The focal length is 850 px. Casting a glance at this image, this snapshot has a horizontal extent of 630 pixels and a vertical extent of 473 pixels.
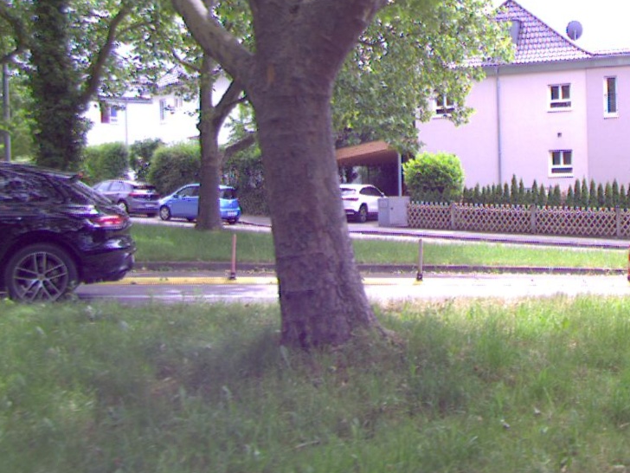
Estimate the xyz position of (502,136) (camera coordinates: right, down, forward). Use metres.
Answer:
(8.52, -4.33, 37.77)

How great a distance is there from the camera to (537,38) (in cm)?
3705

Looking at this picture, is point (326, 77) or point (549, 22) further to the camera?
point (549, 22)

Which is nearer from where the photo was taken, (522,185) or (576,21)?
(522,185)

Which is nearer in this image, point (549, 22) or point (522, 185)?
point (522, 185)

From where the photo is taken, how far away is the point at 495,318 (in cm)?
719

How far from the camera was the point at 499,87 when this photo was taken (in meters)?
37.7

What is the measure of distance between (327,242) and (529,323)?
6.91 feet

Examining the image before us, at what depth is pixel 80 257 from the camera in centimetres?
1039

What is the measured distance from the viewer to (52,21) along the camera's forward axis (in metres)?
19.3

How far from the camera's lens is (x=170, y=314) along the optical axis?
827 centimetres

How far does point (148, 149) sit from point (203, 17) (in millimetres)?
37942

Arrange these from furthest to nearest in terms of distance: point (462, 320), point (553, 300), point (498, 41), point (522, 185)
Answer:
point (522, 185), point (498, 41), point (553, 300), point (462, 320)

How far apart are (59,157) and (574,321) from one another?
14489mm

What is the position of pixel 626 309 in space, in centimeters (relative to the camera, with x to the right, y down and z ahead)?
(292, 67, 772)

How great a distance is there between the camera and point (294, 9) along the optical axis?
6.03 metres

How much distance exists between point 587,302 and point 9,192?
6.37m

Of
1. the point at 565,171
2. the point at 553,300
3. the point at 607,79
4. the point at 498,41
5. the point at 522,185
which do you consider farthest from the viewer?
the point at 607,79

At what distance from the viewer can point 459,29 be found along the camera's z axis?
1902cm

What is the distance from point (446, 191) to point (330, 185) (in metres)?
28.8

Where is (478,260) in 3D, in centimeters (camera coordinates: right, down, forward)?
(333, 47, 1706)

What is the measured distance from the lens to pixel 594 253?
18045 mm

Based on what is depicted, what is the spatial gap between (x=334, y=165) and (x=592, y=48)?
3223 cm
